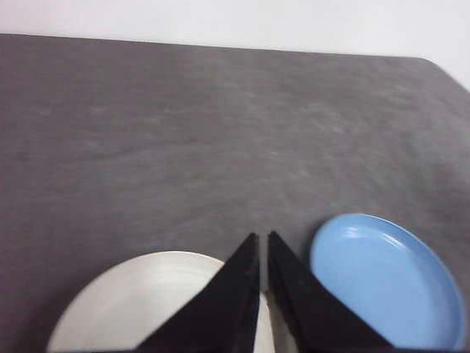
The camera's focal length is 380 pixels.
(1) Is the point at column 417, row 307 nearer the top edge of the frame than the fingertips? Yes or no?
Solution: no
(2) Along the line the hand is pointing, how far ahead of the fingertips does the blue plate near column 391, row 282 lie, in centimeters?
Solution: roughly 29.2 centimeters
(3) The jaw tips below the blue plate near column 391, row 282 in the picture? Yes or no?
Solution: no
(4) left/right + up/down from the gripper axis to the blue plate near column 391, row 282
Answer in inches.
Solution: 6.4 inches right, 10.0 inches down
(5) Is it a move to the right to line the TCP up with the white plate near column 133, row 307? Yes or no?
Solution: no
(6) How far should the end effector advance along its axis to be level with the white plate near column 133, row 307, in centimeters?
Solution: roughly 19.0 centimeters
